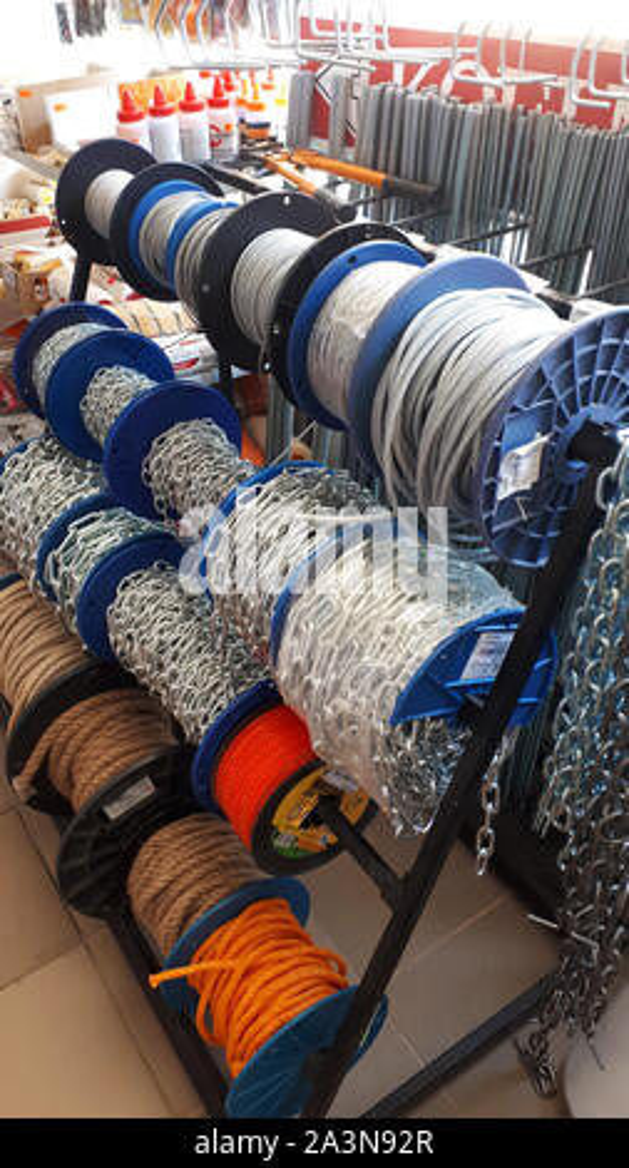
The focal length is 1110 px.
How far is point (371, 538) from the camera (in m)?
1.198
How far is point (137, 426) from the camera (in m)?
1.446
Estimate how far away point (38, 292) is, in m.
2.379
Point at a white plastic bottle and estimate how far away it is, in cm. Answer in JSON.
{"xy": [222, 125], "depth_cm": 213.4}
